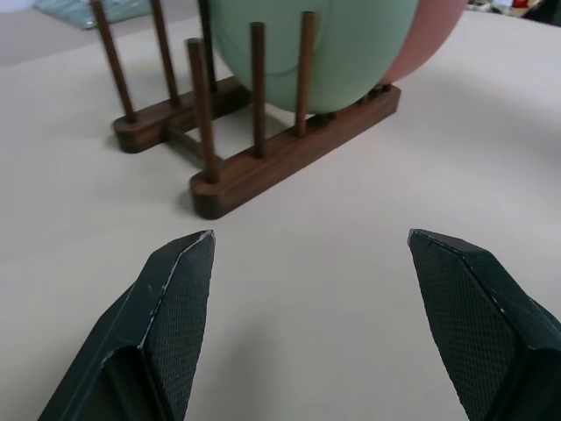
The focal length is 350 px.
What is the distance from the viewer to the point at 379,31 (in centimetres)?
18.2

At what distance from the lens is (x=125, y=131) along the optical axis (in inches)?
9.23

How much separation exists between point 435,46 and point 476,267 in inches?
8.76

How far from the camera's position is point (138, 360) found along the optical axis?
57 millimetres

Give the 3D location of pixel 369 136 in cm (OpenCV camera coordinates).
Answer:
(7.0, -6.0, 27.4)

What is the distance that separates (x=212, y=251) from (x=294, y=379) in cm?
6.3

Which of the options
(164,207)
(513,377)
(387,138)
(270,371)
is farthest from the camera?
(387,138)

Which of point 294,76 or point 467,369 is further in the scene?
point 294,76

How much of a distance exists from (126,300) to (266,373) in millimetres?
82

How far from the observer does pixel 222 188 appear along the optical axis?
194 millimetres

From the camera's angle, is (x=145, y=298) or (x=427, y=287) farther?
(x=427, y=287)

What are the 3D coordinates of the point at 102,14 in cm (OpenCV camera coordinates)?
(-10.2, -11.4, 19.6)

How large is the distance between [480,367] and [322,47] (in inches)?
7.16

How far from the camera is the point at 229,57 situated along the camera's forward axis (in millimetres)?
258

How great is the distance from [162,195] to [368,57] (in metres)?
0.146

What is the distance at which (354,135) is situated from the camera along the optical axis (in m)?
0.270

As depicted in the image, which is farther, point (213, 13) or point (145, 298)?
point (213, 13)

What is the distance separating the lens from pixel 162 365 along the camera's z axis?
0.063 meters

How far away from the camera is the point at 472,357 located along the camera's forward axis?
71 millimetres

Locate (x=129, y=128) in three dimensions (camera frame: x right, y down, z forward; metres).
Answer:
(-0.104, -0.058, 0.236)

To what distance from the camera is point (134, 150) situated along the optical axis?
0.243 meters

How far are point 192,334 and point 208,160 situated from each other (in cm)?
12.1

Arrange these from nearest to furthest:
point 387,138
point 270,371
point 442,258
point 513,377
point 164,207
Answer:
point 513,377 < point 442,258 < point 270,371 < point 164,207 < point 387,138
